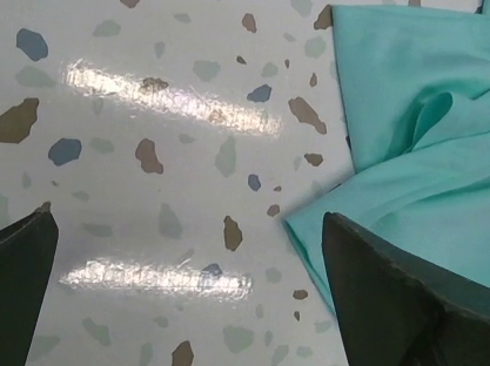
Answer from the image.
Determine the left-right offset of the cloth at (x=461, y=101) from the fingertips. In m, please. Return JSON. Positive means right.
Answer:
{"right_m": 0.155}
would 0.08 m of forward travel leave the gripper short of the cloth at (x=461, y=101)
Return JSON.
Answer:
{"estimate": true}
